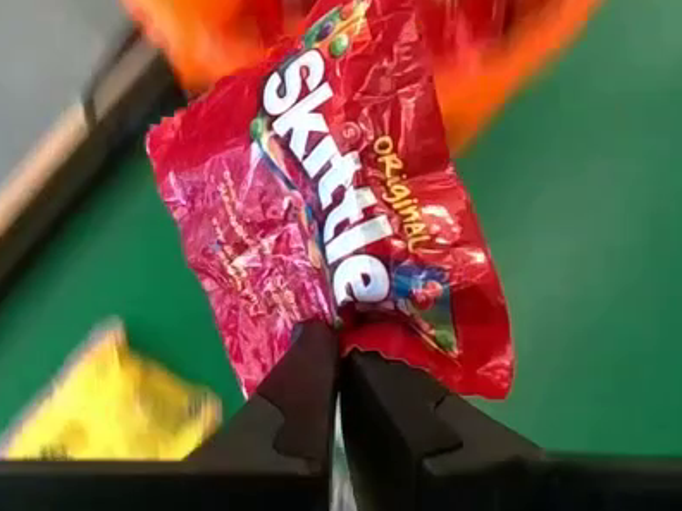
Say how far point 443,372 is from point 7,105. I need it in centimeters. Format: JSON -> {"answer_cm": 143.1}
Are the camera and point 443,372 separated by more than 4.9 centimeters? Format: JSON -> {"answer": true}
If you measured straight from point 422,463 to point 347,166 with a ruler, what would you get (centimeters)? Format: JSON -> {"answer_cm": 5.6}
